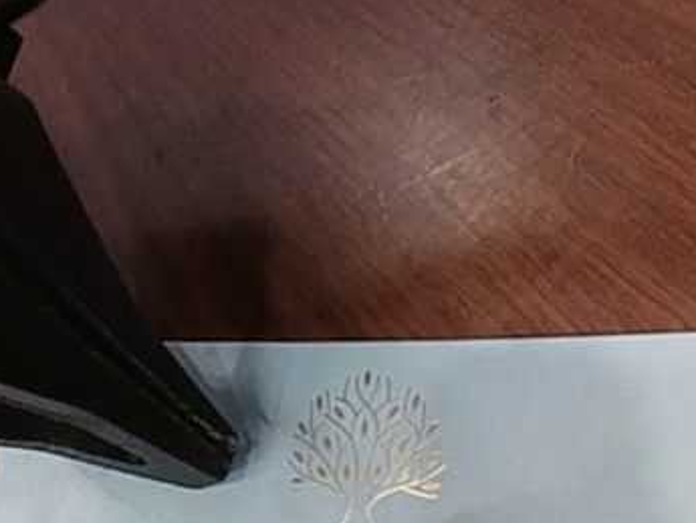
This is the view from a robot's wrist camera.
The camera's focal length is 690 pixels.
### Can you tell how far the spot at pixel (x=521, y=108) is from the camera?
13 cm

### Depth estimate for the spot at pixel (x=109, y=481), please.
14 cm

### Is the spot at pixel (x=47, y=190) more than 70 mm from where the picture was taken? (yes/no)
Yes

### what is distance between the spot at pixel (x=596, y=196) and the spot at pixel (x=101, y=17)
17 cm

